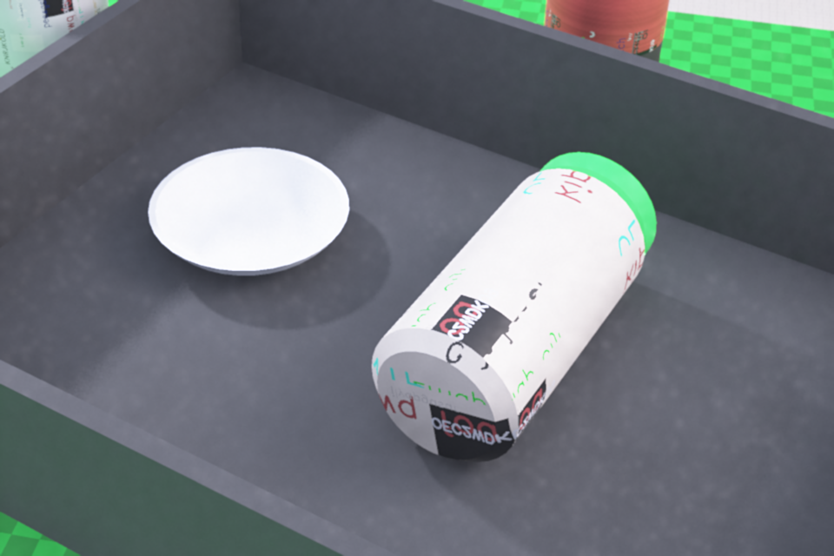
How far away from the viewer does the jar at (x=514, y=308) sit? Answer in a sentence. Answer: It's roughly 51.3 cm from the lens.
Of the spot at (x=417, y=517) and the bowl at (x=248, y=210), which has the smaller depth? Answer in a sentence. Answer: The spot at (x=417, y=517) is in front.
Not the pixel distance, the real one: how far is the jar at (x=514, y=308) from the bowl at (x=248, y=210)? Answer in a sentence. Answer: It comes to 17.5 cm.
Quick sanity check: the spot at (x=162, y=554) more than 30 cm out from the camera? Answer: Yes
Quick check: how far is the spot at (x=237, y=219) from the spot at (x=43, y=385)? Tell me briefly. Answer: About 19.2 cm apart.
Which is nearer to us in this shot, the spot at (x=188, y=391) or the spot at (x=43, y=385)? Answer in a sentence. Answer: That would be the spot at (x=43, y=385).
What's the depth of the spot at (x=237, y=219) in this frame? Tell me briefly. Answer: Approximately 63.6 cm.
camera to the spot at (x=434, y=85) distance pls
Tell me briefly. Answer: Roughly 68.3 cm from the viewpoint.
